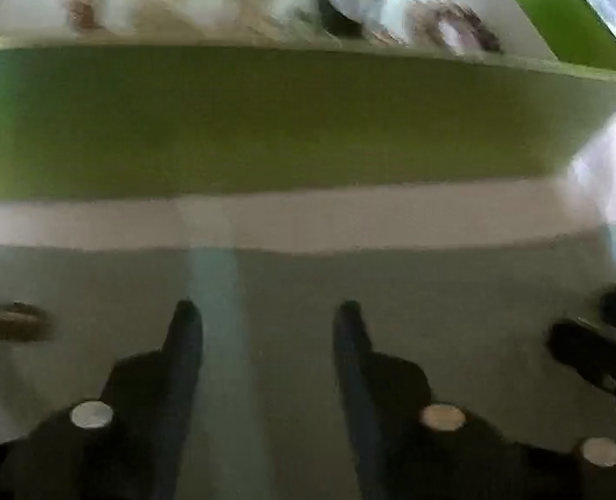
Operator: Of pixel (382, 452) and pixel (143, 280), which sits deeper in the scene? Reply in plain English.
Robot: Of pixel (382, 452) and pixel (143, 280), the one sitting further away is pixel (143, 280).
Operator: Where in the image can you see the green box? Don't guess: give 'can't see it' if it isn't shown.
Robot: (264, 115)
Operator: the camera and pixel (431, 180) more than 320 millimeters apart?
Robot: No
